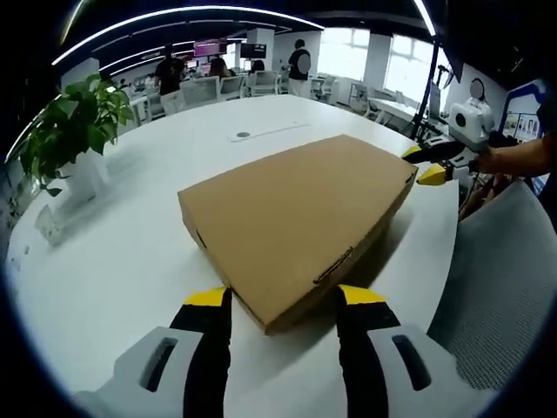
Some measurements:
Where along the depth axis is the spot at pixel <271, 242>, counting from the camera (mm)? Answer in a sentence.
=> It's roughly 121 millimetres from the lens.
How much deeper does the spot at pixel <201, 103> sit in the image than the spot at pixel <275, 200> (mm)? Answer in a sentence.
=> That's about 1585 millimetres.
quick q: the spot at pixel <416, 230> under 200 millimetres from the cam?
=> no
